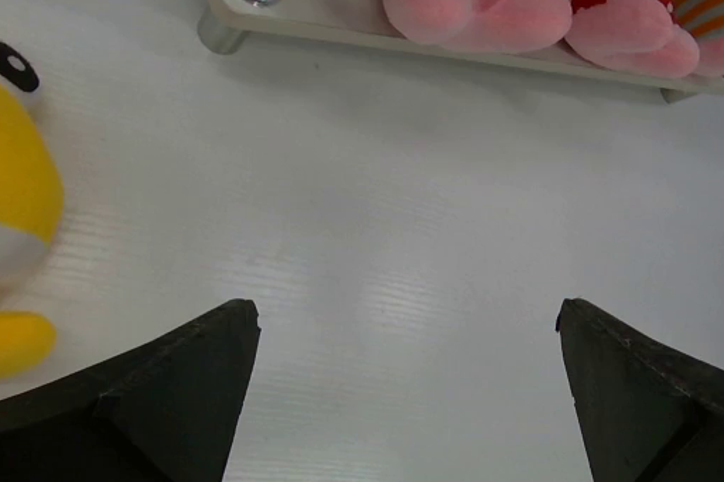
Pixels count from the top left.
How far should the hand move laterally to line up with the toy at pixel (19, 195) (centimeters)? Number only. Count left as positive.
14.7
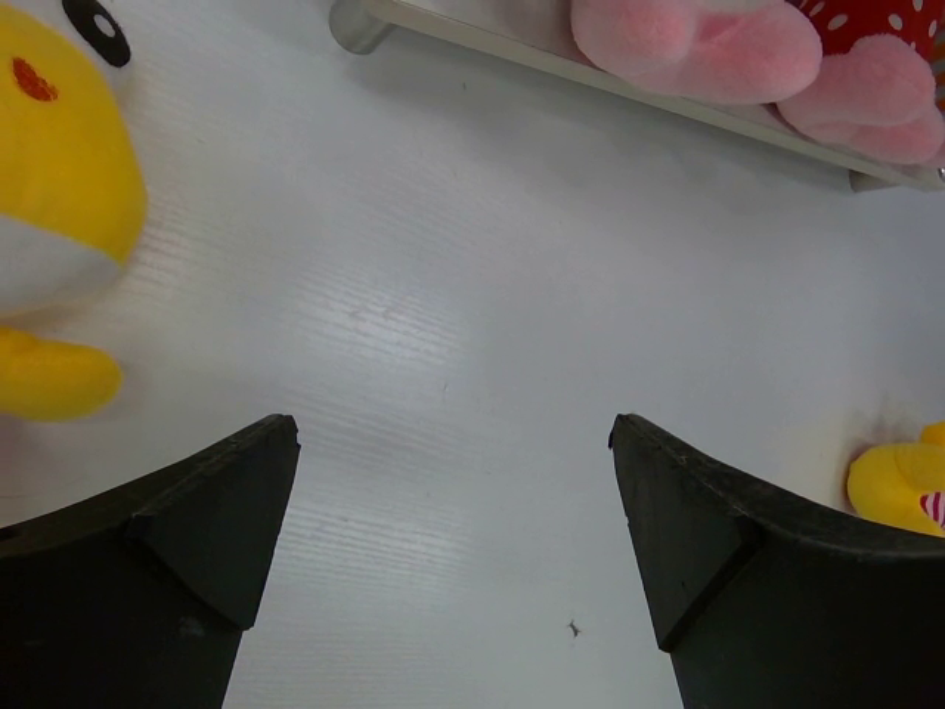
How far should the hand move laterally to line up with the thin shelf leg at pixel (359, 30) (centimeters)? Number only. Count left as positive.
4.4
